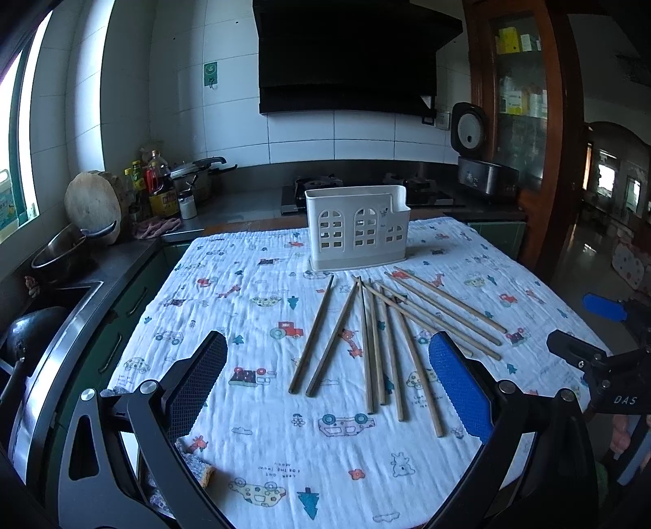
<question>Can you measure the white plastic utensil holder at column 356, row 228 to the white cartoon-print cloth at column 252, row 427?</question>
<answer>Around 35.0 centimetres</answer>
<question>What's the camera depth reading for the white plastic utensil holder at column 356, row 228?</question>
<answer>Around 43.9 centimetres</answer>
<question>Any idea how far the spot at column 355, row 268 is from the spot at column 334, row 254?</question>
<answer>Around 4.9 centimetres</answer>
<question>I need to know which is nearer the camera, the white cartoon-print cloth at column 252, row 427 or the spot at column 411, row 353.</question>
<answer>The white cartoon-print cloth at column 252, row 427</answer>
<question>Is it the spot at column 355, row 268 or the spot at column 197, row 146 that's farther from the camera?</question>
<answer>The spot at column 197, row 146</answer>
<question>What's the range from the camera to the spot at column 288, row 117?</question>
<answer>Around 107.1 centimetres</answer>
